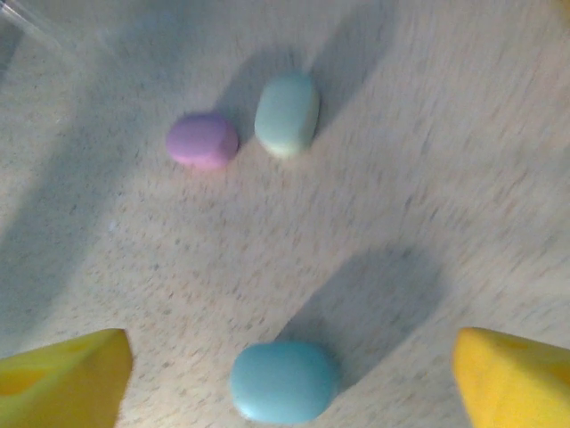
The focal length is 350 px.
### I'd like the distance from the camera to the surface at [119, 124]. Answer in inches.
about 14.0 in

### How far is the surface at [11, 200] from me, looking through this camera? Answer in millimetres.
about 399 mm

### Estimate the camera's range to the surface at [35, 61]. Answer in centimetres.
about 48.3 cm

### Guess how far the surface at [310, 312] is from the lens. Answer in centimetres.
about 21.5 cm

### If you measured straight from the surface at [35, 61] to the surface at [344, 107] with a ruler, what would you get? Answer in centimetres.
about 47.8 cm

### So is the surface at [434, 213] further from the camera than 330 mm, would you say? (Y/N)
N

